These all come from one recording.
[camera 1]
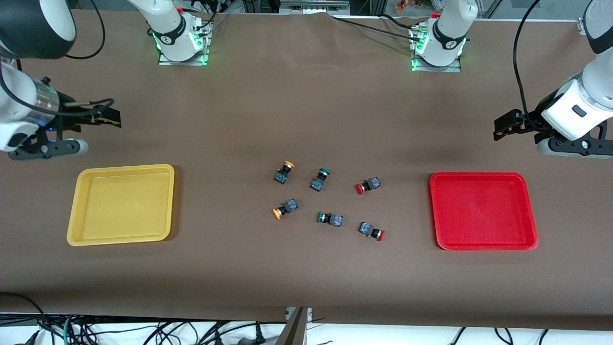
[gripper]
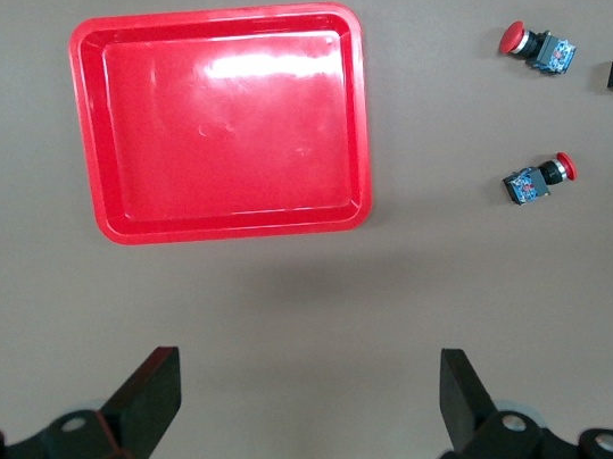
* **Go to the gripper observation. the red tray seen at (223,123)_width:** 332 millimeters
